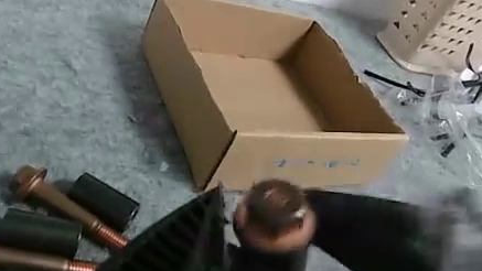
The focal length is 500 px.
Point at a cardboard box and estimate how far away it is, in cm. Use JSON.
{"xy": [266, 100], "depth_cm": 40.2}
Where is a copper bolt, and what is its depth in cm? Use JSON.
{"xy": [30, 181], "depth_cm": 23.8}
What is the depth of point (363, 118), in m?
0.39
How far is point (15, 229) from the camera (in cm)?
21.6
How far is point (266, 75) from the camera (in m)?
0.43
